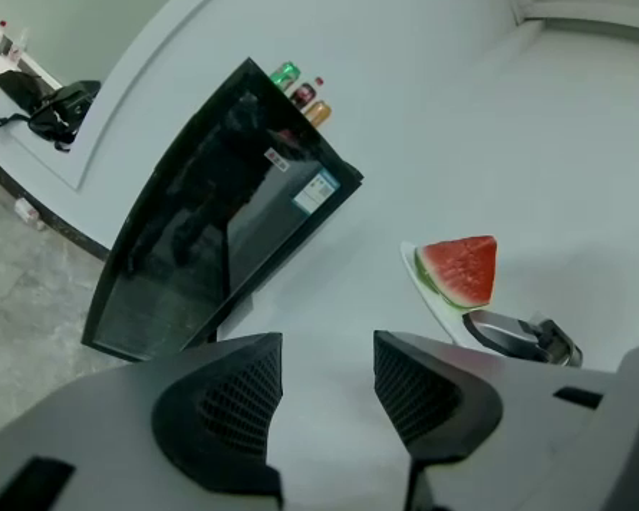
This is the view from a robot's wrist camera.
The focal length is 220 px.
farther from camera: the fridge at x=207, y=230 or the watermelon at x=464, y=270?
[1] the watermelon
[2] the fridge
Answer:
2
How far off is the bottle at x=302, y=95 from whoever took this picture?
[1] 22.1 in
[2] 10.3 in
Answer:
1
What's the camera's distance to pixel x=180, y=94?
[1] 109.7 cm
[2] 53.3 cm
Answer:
2
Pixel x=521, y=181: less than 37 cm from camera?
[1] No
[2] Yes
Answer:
1
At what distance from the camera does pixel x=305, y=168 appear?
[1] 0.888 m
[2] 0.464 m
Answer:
2
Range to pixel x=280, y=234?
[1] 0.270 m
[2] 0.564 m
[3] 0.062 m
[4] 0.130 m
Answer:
2
